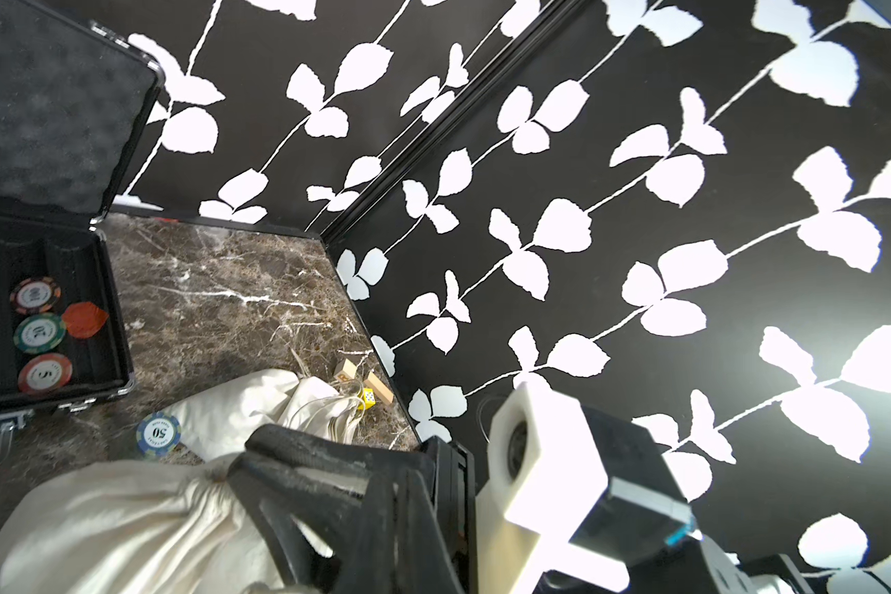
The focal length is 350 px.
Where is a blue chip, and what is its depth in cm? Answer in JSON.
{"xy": [159, 434], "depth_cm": 34.1}
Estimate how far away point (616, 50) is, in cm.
62.5
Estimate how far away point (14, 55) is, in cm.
29.4
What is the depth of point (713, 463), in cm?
57.8
